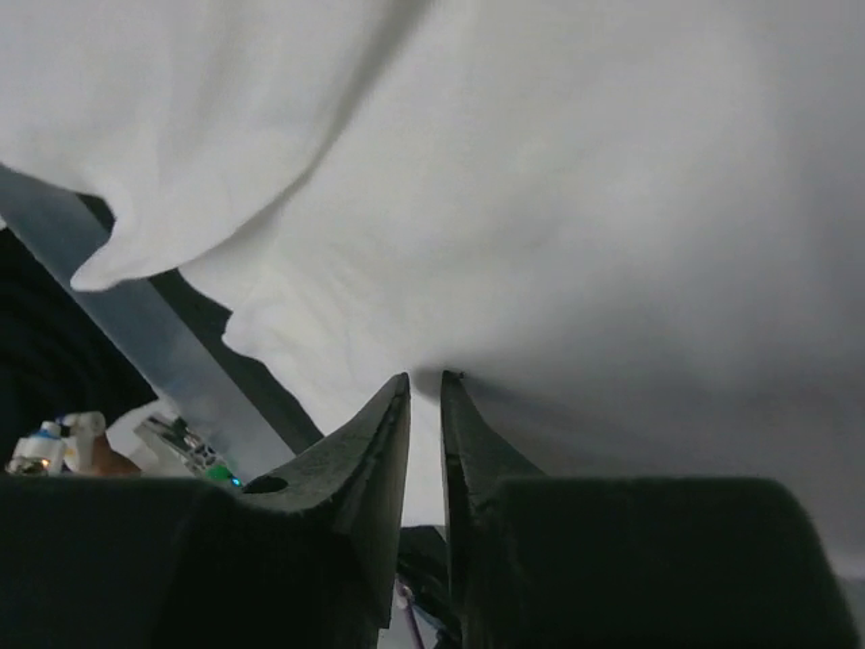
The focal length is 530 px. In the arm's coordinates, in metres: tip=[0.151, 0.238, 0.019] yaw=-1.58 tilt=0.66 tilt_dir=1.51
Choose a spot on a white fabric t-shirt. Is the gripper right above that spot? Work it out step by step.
White fabric t-shirt: at (589, 206)
Spot straight below the gripper: (443, 367)
Error right in the picture ≈ 0.029 m
Error up in the picture ≈ 0.067 m
Picture right, in the arm's axes = (cos(yaw), sin(yaw)) = (cos(-1.58), sin(-1.58)) = (-0.009, -1.000)
Picture up, in the arm's axes = (-sin(yaw), cos(yaw)) = (1.000, -0.009)
Move = error right × picture right + error up × picture up = 0.029 × (-0.009, -1.000) + 0.067 × (1.000, -0.009) = (0.067, -0.030) m
New position = tip + move = (0.151, 0.238) + (0.067, -0.030) = (0.218, 0.208) m
Distance to move = √(0.067² + (-0.030)²) = 0.073 m
Lined up (within 0.02 m)? 0.073 ≥ 0.02, so no
